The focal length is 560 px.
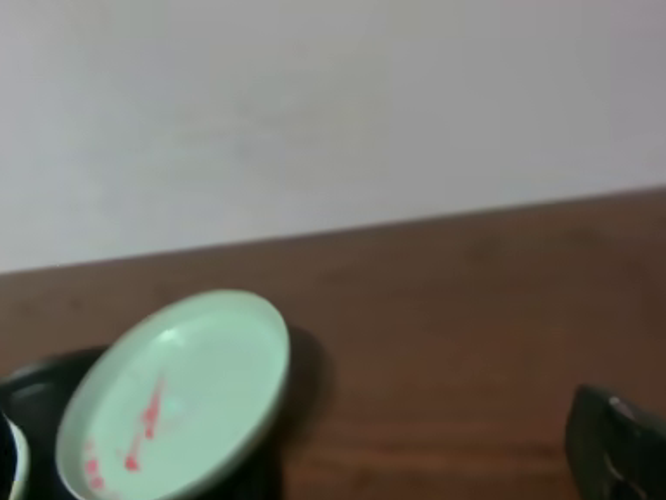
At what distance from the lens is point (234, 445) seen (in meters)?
0.329

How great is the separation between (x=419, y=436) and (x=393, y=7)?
0.385 metres

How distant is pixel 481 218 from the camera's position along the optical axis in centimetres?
60.4

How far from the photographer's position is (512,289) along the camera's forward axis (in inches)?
19.01

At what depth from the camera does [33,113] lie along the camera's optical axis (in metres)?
0.625

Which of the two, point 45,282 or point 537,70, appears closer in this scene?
point 537,70

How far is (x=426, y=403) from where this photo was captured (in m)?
0.386

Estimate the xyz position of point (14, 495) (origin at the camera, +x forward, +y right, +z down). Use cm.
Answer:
(34.8, -20.8, 16.1)

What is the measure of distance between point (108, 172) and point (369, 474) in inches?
18.97

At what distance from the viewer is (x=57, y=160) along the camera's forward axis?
651 mm

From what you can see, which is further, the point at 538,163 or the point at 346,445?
the point at 538,163

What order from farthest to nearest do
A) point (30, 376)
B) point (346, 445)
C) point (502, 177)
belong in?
point (502, 177), point (30, 376), point (346, 445)

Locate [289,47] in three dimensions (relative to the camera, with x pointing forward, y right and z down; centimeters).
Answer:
(55.7, -4.4, -20.3)

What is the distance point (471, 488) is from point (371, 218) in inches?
14.18

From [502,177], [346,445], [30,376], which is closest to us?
[346,445]

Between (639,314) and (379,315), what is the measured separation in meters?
0.190

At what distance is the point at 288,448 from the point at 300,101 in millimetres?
355

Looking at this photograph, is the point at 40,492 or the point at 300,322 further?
the point at 300,322

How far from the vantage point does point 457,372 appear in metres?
0.406

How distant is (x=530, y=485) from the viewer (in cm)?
31.8

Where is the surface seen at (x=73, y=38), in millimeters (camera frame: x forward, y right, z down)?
(577, -282, -230)

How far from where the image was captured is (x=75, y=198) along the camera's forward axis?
26.54 inches

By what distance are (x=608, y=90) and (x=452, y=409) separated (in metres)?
0.353
